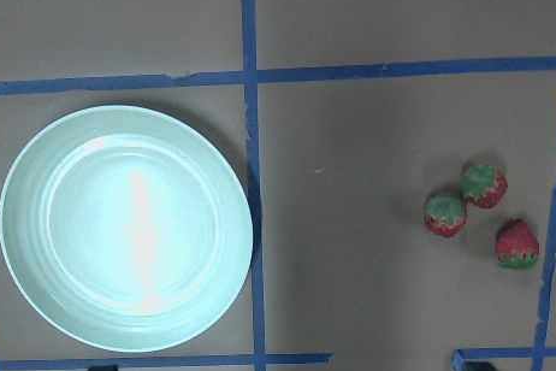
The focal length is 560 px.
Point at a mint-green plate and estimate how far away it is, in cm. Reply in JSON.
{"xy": [124, 222], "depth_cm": 45.5}
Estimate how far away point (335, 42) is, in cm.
41.5
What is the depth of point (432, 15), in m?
0.407
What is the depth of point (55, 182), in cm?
44.5
